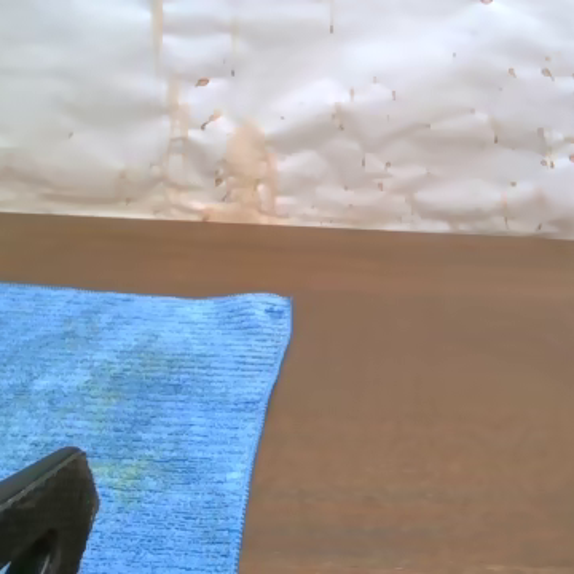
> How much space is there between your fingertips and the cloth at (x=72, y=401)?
About 31.3cm
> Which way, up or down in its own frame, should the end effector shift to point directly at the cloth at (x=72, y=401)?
Down
